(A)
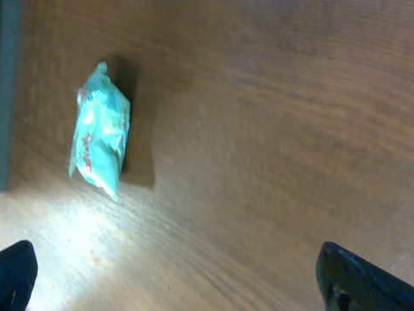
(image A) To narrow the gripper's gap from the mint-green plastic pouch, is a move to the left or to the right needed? left
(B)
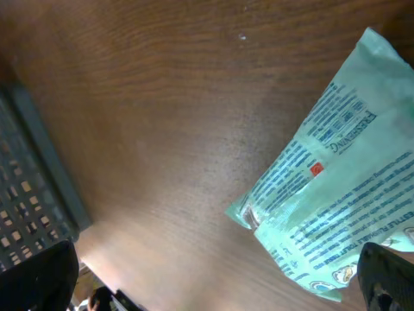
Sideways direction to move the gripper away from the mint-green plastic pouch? left
